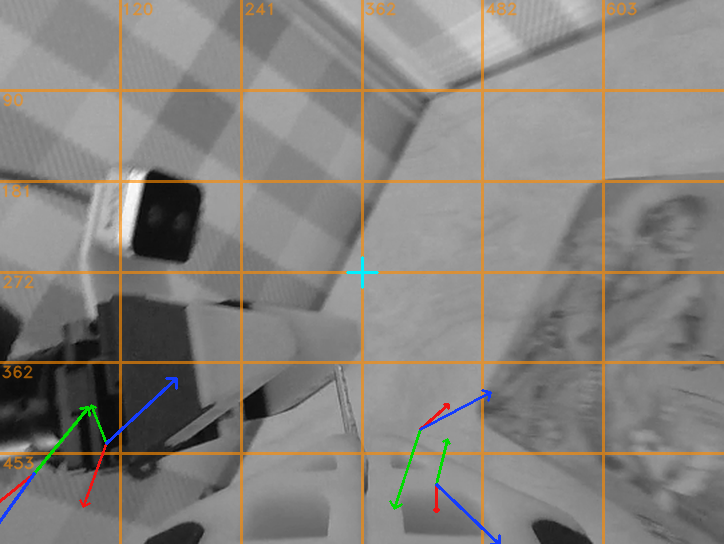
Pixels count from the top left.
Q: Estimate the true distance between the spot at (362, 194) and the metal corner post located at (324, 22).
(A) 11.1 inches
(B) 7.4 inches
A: A
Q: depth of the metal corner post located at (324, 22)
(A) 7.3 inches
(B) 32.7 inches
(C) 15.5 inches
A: B
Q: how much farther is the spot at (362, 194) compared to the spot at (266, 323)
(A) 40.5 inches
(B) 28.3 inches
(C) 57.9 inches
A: B
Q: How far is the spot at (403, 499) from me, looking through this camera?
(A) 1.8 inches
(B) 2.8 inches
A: B
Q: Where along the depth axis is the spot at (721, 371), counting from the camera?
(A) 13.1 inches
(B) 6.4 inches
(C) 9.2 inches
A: C
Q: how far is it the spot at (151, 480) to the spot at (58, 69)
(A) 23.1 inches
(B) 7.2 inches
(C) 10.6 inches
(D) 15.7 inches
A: A
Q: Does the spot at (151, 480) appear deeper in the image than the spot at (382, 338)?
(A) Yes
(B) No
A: A
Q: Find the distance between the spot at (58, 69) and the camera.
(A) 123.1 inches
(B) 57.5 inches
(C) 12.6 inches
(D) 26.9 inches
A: D
